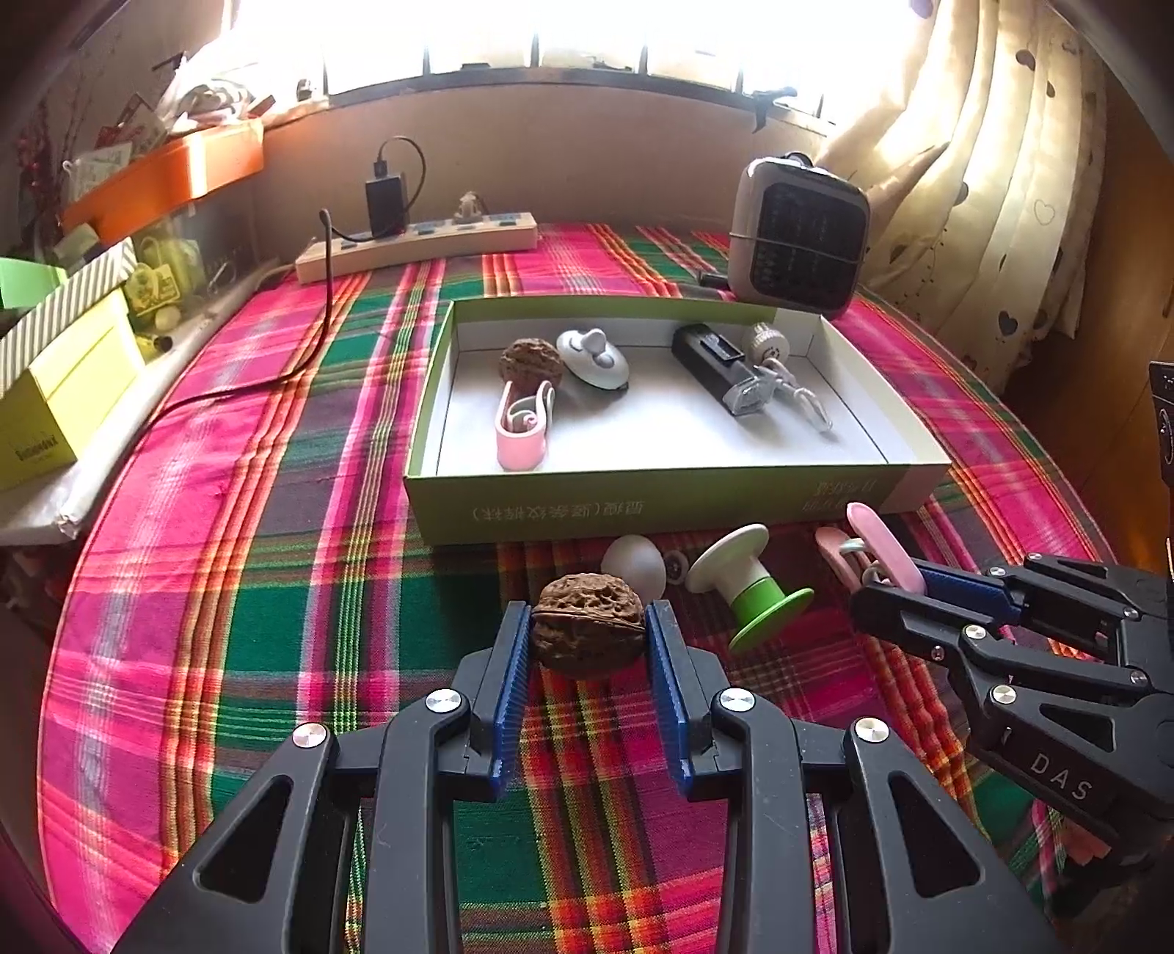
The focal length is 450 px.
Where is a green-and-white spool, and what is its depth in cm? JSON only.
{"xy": [749, 588], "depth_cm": 13.5}
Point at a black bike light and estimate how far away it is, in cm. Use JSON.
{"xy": [716, 368], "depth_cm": 22.9}
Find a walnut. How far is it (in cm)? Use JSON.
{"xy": [588, 624], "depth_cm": 10.6}
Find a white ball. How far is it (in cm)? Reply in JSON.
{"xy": [635, 566], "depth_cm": 13.9}
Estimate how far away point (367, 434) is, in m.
0.204
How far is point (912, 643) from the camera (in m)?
0.106
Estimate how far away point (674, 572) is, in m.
0.159
